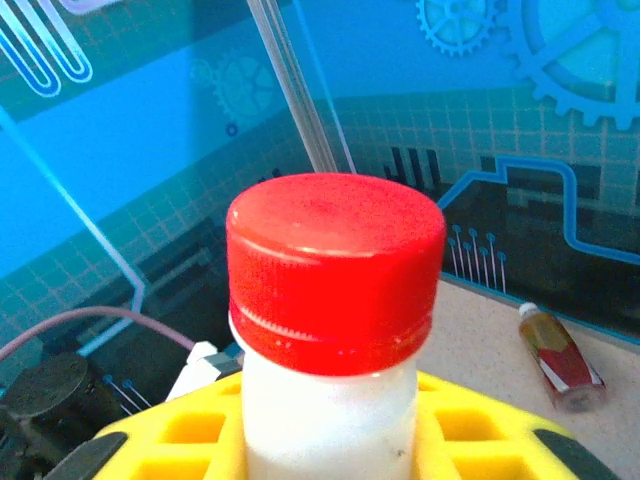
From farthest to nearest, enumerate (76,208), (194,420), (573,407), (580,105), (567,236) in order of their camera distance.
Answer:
(76,208) > (567,236) > (573,407) > (580,105) > (194,420)

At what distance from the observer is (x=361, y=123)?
2.656ft

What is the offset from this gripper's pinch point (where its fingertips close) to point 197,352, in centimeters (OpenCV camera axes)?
(-10.7, 5.8, 24.1)

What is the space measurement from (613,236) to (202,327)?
2.588 ft

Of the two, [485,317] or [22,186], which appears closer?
[22,186]

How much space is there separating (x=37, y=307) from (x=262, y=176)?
19.49 inches

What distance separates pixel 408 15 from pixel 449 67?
0.10 metres

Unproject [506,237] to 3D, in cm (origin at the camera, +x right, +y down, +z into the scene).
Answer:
(33.1, -1.2, 69.6)

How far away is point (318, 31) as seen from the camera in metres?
0.75

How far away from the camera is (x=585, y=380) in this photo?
1.705 ft

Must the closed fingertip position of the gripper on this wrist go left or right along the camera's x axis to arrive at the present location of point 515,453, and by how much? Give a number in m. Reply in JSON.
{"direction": "right", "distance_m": 0.027}

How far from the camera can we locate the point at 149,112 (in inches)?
28.00

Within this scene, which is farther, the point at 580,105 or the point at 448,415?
the point at 580,105

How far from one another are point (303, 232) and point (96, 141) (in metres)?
0.76

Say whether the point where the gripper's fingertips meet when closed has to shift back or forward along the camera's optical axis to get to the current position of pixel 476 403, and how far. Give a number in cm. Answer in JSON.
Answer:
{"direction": "back", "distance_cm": 2.3}

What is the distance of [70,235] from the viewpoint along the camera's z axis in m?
0.68

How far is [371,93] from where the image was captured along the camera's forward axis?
2.428ft

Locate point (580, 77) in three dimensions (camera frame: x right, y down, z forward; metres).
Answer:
(0.315, -0.203, 0.471)

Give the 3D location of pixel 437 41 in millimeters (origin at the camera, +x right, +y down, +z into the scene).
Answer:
(174, -304, 582)

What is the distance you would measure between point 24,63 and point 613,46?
79.4cm

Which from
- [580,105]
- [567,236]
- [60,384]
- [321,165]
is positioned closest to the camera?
[60,384]

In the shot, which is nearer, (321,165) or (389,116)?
(389,116)

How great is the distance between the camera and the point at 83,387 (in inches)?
11.47

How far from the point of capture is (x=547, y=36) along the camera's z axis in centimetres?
47.1

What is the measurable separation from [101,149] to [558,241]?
2.567 feet

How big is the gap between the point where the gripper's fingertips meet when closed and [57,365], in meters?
0.31

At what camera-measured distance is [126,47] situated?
0.67 metres
